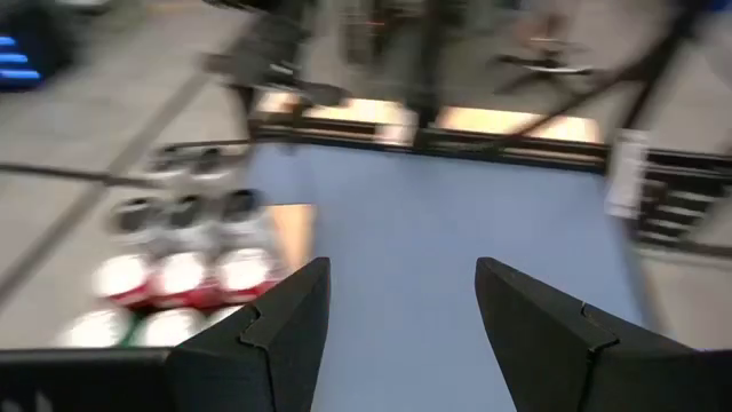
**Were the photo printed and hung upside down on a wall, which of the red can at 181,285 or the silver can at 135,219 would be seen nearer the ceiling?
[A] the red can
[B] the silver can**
A

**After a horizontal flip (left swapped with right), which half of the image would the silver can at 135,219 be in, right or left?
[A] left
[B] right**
B

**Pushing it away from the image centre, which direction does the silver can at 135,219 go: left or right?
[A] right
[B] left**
B

